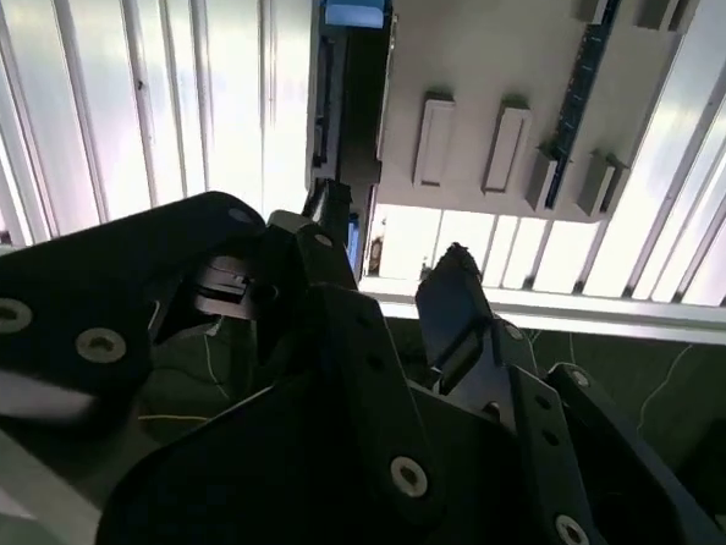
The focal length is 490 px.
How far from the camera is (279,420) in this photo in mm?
72

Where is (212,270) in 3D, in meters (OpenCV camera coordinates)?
(-0.031, 0.000, 0.100)

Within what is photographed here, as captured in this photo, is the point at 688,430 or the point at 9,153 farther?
the point at 688,430

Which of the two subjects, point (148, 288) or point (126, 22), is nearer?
point (148, 288)

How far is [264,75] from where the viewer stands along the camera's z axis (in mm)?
295

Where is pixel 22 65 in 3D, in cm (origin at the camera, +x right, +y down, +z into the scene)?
(-21.0, -12.8, 29.4)

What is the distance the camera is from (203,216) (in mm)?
97

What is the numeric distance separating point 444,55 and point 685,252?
0.232 metres

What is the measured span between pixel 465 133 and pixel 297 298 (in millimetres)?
234

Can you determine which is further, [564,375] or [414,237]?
[414,237]

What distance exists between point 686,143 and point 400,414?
332 millimetres

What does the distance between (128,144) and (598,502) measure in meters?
0.330

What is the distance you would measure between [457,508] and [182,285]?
6.5cm

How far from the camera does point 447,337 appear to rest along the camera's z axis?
0.131m

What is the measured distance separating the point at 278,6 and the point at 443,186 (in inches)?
5.80

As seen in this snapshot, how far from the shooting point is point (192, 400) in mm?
1597

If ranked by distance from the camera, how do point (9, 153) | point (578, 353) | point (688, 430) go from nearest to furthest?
point (9, 153)
point (578, 353)
point (688, 430)

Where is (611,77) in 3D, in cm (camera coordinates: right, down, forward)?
(14.8, -11.6, 28.5)

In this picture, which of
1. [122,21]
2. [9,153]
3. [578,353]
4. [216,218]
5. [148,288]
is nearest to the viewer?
[148,288]

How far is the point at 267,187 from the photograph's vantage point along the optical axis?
0.335 meters

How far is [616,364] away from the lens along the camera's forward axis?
57.84 inches

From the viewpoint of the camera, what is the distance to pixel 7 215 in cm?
34.9

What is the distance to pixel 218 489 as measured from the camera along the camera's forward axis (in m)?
0.060
